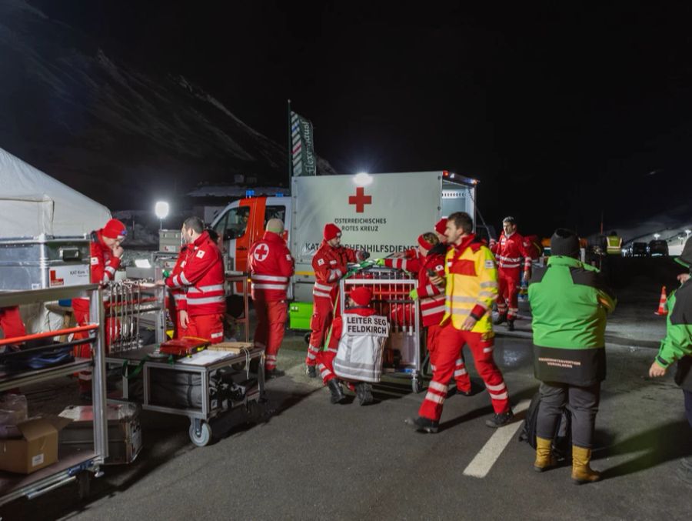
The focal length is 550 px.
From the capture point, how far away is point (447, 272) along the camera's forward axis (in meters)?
4.78

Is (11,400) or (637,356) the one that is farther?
(637,356)

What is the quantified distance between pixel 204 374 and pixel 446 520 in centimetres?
212

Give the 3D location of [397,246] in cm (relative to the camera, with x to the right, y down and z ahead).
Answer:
(84, -22, 881)

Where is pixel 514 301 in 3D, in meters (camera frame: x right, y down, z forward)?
(2.98, 0.72, 9.64)

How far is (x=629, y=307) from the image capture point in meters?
12.7

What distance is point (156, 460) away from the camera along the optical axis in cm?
407

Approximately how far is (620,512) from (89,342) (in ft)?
11.2

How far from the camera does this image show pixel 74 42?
49.4 metres

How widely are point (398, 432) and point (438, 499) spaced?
124 cm

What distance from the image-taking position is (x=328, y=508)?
3.32 m

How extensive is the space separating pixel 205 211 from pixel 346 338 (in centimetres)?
2149

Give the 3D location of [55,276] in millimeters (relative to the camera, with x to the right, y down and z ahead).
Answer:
(-1970, 110, 3709)

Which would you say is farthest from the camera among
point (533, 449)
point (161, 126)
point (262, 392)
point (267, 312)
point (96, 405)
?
point (161, 126)

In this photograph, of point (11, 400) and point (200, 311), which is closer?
point (11, 400)

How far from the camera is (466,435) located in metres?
4.59

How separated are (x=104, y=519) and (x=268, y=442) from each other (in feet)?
4.81

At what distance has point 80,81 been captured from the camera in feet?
149

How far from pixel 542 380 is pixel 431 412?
1147mm

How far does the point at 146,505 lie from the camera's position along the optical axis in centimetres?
338

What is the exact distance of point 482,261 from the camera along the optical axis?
4527 millimetres

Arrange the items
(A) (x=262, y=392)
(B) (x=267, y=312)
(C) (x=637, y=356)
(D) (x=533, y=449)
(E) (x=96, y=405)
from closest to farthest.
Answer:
(E) (x=96, y=405) → (D) (x=533, y=449) → (A) (x=262, y=392) → (B) (x=267, y=312) → (C) (x=637, y=356)

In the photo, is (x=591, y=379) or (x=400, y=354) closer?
(x=591, y=379)
